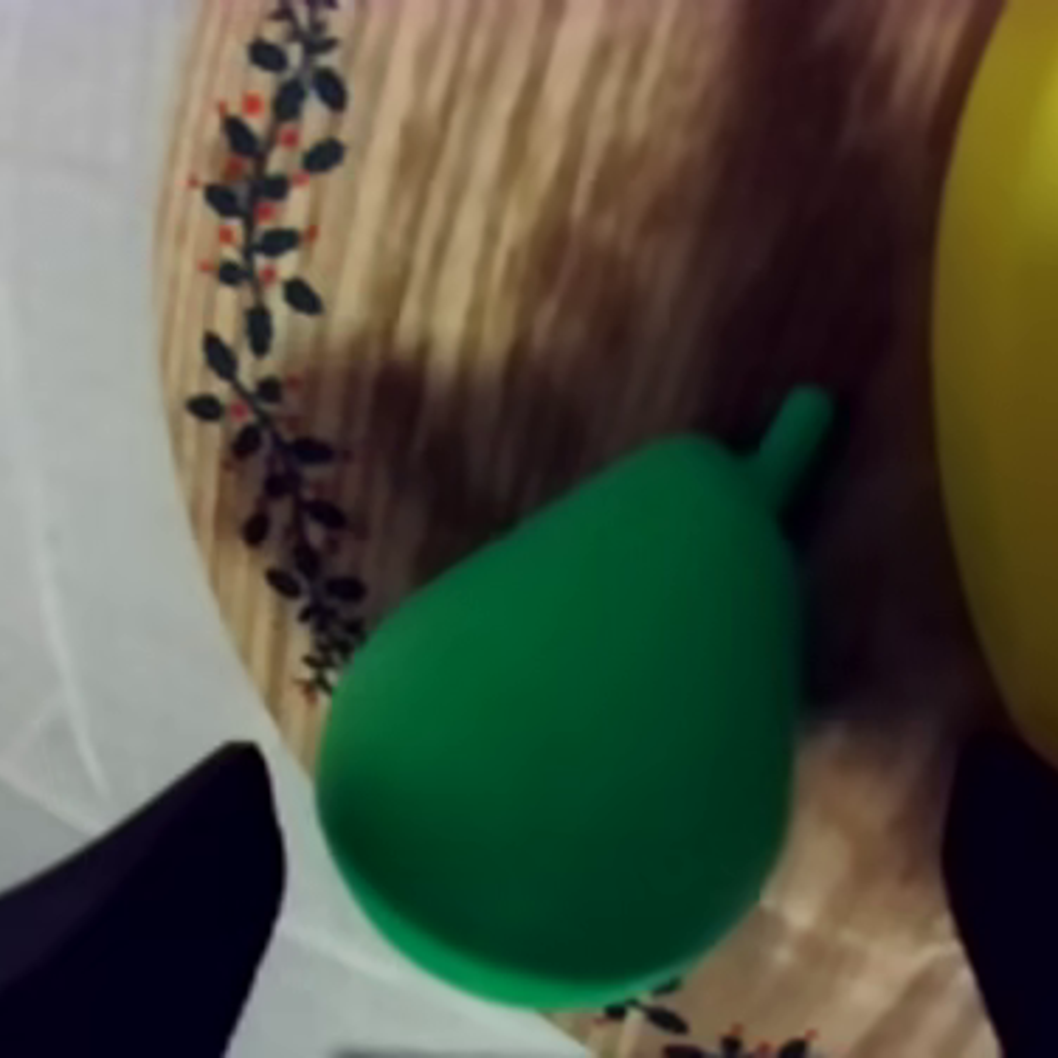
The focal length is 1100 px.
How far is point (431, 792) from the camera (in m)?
0.13
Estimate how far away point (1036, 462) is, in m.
0.11
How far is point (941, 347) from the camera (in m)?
0.12
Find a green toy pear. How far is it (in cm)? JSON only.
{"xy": [555, 769], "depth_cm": 12.5}
